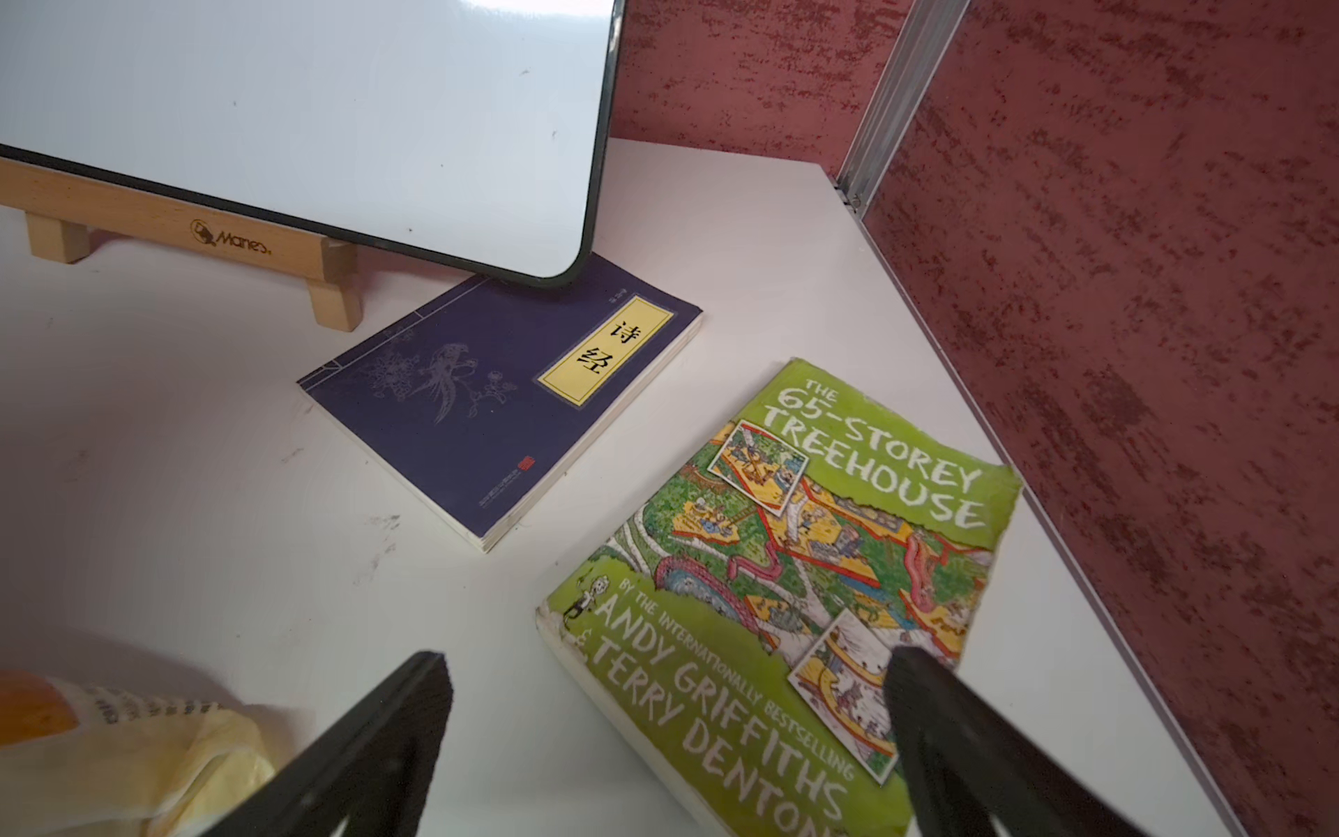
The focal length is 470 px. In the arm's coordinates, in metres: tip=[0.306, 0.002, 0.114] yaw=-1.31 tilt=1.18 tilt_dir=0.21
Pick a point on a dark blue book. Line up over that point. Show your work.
Dark blue book: at (501, 406)
Spot straight below the gripper: (632, 740)
Gap right in the image ~ -0.073 m
Gap up in the image ~ 0.133 m
Image right, in the arm's axes = (cos(yaw), sin(yaw)) = (cos(-1.31), sin(-1.31)) = (0.258, -0.966)
Image up, in the arm's axes = (-sin(yaw), cos(yaw)) = (0.966, 0.258)
Move = gap right * image right + gap up * image up = -0.073 * (0.258, -0.966) + 0.133 * (0.966, 0.258) = (0.110, 0.105) m
Target = tip + move = (0.306, 0.002) + (0.110, 0.105) = (0.416, 0.107) m
Distance to move = sqrt(0.110**2 + 0.105**2) = 0.152 m
Lined up already (within 0.02 m)? 0.152 >= 0.02, so no
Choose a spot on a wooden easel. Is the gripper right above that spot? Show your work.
Wooden easel: at (180, 231)
Spot straight below the gripper: (632, 740)
Gap right in the image ~ -0.224 m
Gap up in the image ~ 0.177 m
Image right, in the arm's axes = (cos(yaw), sin(yaw)) = (cos(-1.31), sin(-1.31)) = (0.258, -0.966)
Image up, in the arm's axes = (-sin(yaw), cos(yaw)) = (0.966, 0.258)
Move = gap right * image right + gap up * image up = -0.224 * (0.258, -0.966) + 0.177 * (0.966, 0.258) = (0.113, 0.262) m
Target = tip + move = (0.306, 0.002) + (0.113, 0.262) = (0.419, 0.264) m
Distance to move = sqrt(0.113**2 + 0.262**2) = 0.285 m
Lined up (within 0.02 m)? 0.285 >= 0.02, so no
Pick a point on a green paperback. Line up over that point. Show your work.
Green paperback: at (798, 580)
Spot straight below the gripper: (632, 740)
Gap right in the image ~ 0.065 m
Gap up in the image ~ 0.053 m
Image right, in the arm's axes = (cos(yaw), sin(yaw)) = (cos(-1.31), sin(-1.31)) = (0.258, -0.966)
Image up, in the arm's axes = (-sin(yaw), cos(yaw)) = (0.966, 0.258)
Move = gap right * image right + gap up * image up = 0.065 * (0.258, -0.966) + 0.053 * (0.966, 0.258) = (0.068, -0.049) m
Target = tip + move = (0.306, 0.002) + (0.068, -0.049) = (0.374, -0.047) m
Distance to move = sqrt(0.068**2 + (-0.049)**2) = 0.084 m
Lined up already (within 0.02 m)? 0.084 >= 0.02, so no
